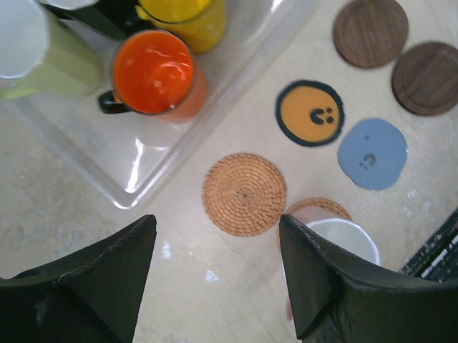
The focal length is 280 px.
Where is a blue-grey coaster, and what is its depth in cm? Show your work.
Position in the image: (373, 150)
Edge pixels: (357, 184), (388, 123)
Apparent size = sqrt((388 - 357)**2 + (184 - 123)**2) = 68 px
Physical size ~ 8.5 cm
Depth = focal length * physical size / apparent size = 280 * 8.5 / 68 = 35.0 cm
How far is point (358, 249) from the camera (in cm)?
25.2
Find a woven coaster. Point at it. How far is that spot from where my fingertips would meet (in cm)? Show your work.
Where the fingertips would meet: pixel (217, 220), depth ~ 14.8 cm
Woven coaster: pixel (244, 193), depth ~ 36.1 cm
Ahead = object depth - fingertip depth = 36.1 - 14.8 = 21.3 cm
Right of the fingertips ~ 2.3 cm
Down from the fingertips ~ 0.0 cm
Straight-line distance = sqrt(ahead**2 + right**2 + down**2) = sqrt(21.3**2 + 2.3**2 + 0.0**2) = 21.4 cm
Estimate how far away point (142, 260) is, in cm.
12.2
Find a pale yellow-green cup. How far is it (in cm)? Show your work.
Position in the image: (46, 58)
Edge pixels: (51, 14), (51, 93)
Apparent size = 93 - 14 = 79 px
Physical size ~ 8.1 cm
Depth = focal length * physical size / apparent size = 280 * 8.1 / 79 = 28.7 cm
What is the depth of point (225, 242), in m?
0.370
